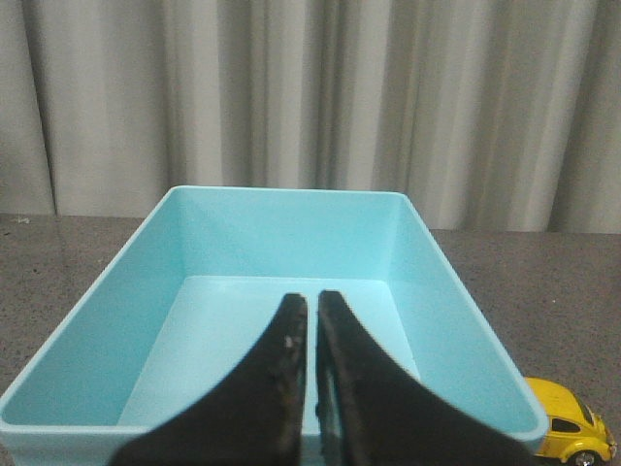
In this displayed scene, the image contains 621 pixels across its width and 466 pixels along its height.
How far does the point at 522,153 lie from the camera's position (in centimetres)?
64.4

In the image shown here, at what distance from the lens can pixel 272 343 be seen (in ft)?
0.280

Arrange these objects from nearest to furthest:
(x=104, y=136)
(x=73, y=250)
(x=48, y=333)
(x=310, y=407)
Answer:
(x=310, y=407) < (x=48, y=333) < (x=73, y=250) < (x=104, y=136)

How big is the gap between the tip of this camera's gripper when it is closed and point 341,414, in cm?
5.2

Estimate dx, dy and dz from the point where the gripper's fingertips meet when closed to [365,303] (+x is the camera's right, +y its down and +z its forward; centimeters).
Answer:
(5.3, 5.4, 35.0)

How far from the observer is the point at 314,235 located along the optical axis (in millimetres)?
484

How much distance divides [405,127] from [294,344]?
0.592m

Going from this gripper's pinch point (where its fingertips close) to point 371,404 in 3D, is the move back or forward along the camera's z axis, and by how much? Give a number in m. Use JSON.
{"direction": "back", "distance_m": 0.051}

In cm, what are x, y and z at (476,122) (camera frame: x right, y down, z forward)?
(21.3, -11.6, 61.6)

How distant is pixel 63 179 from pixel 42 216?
5.6cm

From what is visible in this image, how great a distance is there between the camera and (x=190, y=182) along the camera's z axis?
63.3 centimetres

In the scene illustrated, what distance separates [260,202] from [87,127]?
0.271m

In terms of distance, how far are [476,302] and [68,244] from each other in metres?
0.456

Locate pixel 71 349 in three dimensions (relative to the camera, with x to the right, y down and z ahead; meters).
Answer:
(-0.127, 0.072, 0.257)

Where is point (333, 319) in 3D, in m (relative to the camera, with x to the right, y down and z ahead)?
(0.004, 0.021, 0.095)

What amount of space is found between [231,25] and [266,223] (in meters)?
0.249

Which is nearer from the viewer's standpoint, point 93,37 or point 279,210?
point 279,210

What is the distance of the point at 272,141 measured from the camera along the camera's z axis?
2.065ft

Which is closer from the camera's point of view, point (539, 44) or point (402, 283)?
point (402, 283)

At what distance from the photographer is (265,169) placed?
64.9 cm

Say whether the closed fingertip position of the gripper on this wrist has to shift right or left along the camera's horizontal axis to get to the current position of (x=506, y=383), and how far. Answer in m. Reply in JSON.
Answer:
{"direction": "right", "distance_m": 0.097}

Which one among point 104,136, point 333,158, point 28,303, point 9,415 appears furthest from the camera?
point 333,158

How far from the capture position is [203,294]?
0.464 metres

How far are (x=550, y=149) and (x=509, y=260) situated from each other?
0.528 ft

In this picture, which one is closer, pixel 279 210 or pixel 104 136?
pixel 279 210

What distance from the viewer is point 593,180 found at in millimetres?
663

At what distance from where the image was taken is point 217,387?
7.1cm
